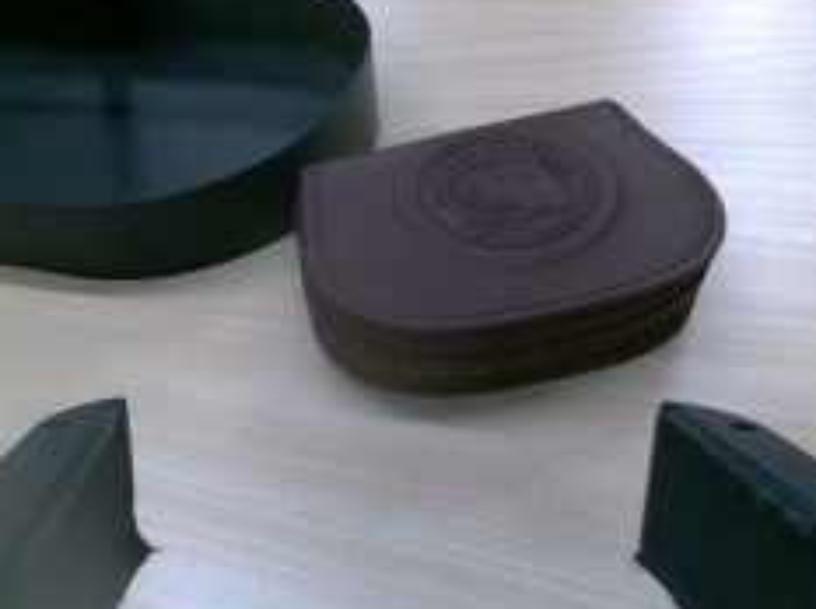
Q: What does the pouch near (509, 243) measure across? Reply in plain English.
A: The span of the pouch near (509, 243) from edge to edge is 10.8 cm.
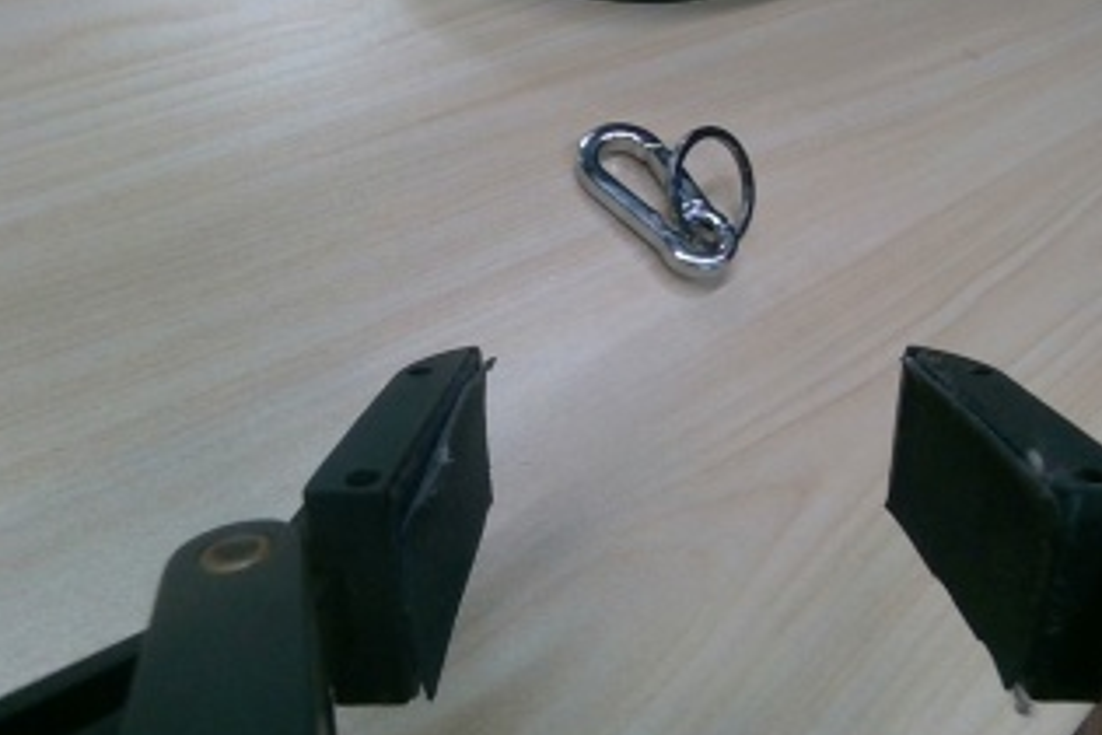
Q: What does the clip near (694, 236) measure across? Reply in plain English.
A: The span of the clip near (694, 236) from edge to edge is 4.4 cm.
